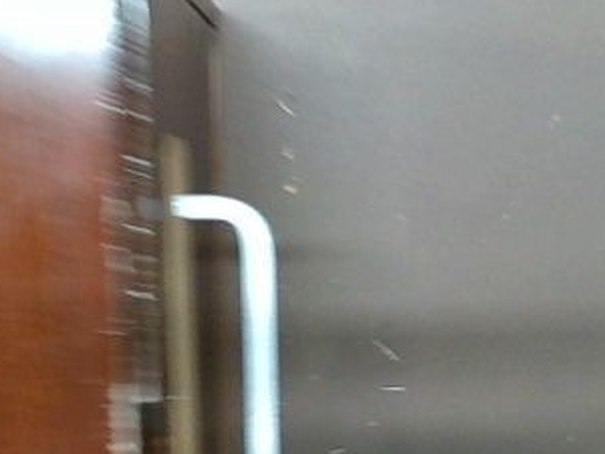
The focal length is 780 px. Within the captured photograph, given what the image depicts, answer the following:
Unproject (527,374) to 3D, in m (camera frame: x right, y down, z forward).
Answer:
(0.123, 0.081, 0.430)

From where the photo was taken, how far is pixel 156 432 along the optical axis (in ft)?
0.794

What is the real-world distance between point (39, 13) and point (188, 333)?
0.407 ft

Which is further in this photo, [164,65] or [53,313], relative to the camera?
[164,65]

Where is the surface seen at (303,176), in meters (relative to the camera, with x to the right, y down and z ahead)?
(0.000, -0.027, 0.422)

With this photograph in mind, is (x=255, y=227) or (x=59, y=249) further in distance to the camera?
(x=255, y=227)

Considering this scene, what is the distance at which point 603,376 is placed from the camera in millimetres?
430

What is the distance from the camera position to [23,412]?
0.221m

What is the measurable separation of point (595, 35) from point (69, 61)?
0.978ft

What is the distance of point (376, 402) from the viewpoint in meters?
0.433

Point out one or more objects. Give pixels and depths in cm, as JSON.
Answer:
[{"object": "handle", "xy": [261, 412], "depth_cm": 29.7}]

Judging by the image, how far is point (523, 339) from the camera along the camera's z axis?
0.428 meters

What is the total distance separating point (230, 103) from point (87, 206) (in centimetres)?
21.3

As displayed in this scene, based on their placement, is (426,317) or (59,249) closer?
(59,249)

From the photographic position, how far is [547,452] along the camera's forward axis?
0.434 m

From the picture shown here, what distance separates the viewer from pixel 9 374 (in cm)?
22.0

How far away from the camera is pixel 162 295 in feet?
0.819

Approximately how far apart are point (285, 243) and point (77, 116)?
0.222m
